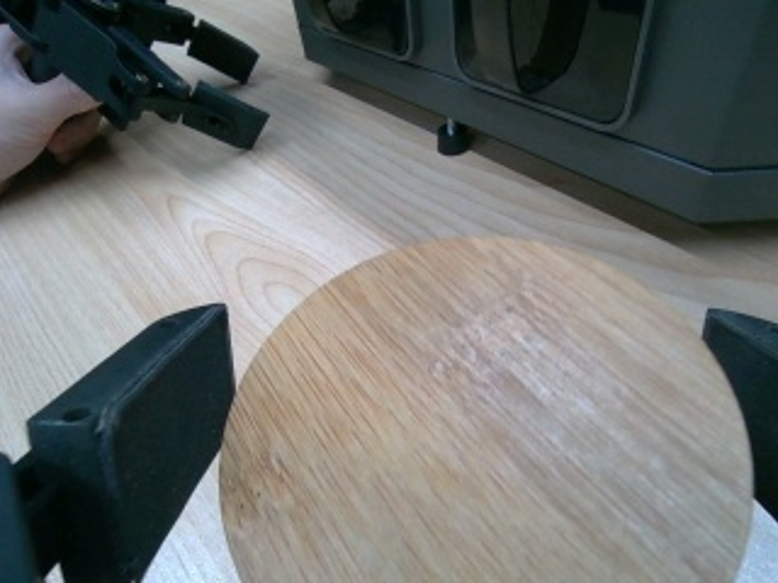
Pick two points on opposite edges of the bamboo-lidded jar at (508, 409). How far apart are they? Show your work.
True size ~ 6.4 cm
Endpoints: (234, 409), (737, 409)
Size in the image = 737 - 234 = 503 px
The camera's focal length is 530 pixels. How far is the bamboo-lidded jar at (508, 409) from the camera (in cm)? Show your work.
Distance = focal length * true size / size in the image = 530 * 6.4 / 503 = 6.7 cm
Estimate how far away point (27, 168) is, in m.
0.316
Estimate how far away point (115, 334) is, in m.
0.213
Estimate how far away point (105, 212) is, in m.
0.273
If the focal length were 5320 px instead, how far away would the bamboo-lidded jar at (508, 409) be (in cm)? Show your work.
Distance = focal length * true size / size in the image = 5320 * 6.4 / 503 = 67.7 cm
